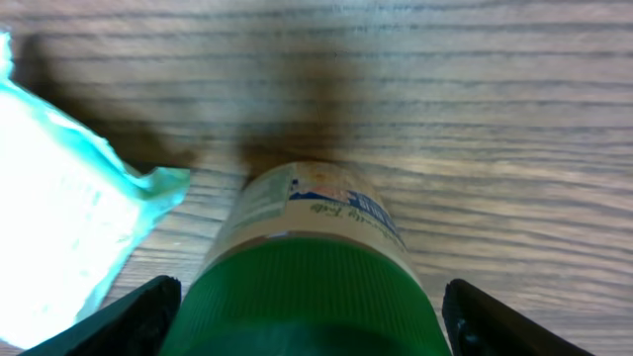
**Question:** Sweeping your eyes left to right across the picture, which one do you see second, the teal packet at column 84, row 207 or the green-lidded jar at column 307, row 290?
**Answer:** The green-lidded jar

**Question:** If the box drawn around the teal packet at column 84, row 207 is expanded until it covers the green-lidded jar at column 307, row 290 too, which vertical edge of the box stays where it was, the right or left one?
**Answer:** Left

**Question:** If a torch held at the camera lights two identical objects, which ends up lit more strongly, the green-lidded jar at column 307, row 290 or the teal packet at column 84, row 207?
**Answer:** The green-lidded jar

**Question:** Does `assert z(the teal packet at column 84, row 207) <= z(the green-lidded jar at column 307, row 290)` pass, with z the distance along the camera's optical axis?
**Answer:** No

